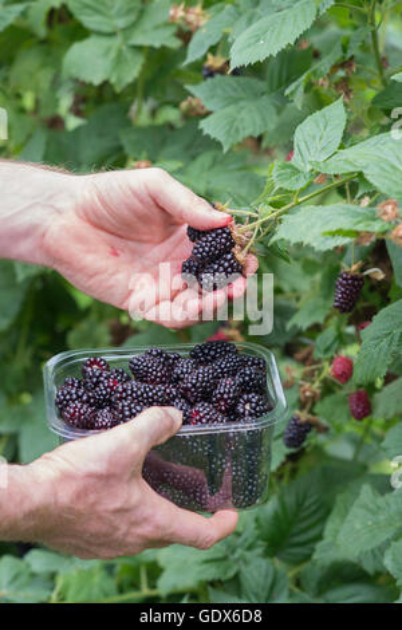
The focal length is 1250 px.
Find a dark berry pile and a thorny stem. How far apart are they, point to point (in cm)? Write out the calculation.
Dark berry pile: at (168, 384), depth ≈ 95.7 cm
Thorny stem: at (298, 203), depth ≈ 85.5 cm
Offset in the image plane ≈ 15.8 cm
Depth offset = 95.7 − 85.5 = 10.2 cm
Straight-line distance = √(offset in the image plane² + depth offset²) = √(15.8² + 10.2²) = 18.8 cm
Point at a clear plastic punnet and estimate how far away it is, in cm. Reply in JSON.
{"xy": [192, 449], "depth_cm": 91.7}
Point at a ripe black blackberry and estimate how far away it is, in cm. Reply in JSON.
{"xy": [212, 351], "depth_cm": 98.4}
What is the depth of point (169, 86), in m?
1.309
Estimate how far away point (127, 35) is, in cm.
124.7
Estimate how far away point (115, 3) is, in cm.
125.0
